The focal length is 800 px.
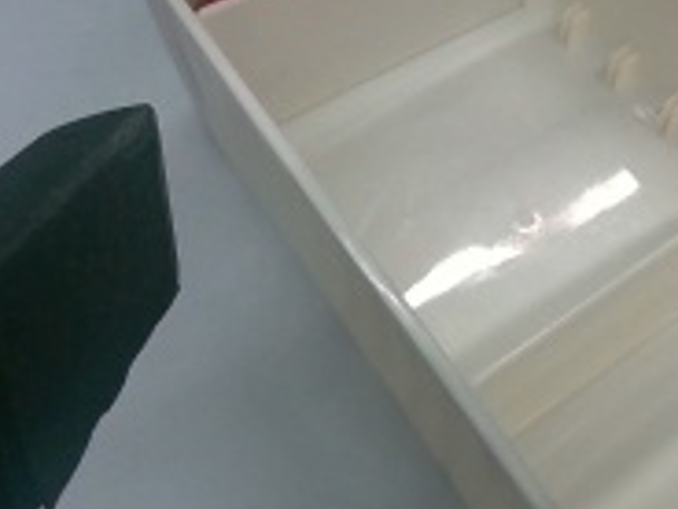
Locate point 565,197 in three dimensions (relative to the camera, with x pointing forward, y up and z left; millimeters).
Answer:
(244, 18, -71)

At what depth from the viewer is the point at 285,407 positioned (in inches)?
8.77

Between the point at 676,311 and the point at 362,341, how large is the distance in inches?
3.37

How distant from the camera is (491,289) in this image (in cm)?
23.1

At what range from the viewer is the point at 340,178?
0.254 metres

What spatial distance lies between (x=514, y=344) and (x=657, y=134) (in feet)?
0.299

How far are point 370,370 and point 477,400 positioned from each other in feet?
0.337

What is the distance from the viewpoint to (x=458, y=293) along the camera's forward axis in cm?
23.1

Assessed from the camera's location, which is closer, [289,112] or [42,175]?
[42,175]

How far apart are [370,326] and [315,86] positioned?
107 mm

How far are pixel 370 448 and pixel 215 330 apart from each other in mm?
56

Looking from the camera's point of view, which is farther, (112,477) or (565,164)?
(565,164)

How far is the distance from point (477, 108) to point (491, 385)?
0.125 m

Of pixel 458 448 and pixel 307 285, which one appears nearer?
pixel 458 448

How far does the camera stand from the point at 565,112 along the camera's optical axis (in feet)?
0.856

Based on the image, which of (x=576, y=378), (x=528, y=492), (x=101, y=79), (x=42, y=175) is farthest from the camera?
(x=101, y=79)

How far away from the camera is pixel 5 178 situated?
0.083m

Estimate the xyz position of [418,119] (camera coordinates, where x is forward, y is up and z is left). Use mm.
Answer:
(264, 45, -27)

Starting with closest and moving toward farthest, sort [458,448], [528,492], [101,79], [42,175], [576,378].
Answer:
[42,175], [528,492], [458,448], [576,378], [101,79]

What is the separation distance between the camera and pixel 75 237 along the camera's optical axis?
0.263 feet

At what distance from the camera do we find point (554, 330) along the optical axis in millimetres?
166

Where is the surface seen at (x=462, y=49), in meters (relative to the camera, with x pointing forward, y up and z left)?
(0.277, 0.073, -0.044)

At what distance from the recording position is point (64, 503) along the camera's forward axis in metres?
0.216
